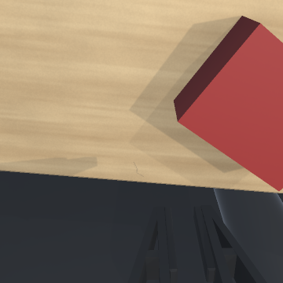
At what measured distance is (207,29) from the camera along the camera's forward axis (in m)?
0.13

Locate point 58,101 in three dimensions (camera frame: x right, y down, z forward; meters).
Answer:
(-0.039, -0.019, 0.150)

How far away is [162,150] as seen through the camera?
0.16 meters

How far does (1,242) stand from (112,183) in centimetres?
26.1

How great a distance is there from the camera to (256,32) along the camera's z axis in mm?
109

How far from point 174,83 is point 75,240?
19.05 inches

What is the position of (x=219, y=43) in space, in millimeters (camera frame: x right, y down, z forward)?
(34, -43, 135)

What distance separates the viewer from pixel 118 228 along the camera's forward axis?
596 mm

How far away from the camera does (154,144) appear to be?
0.16 meters

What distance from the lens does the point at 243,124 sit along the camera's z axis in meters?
0.13

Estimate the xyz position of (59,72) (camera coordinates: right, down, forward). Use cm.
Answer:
(-3.7, -3.1, 14.3)

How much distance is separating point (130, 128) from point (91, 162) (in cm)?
2.9

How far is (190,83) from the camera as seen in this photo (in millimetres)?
140

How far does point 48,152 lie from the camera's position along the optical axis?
16.3 centimetres

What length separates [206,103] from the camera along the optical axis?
122 mm
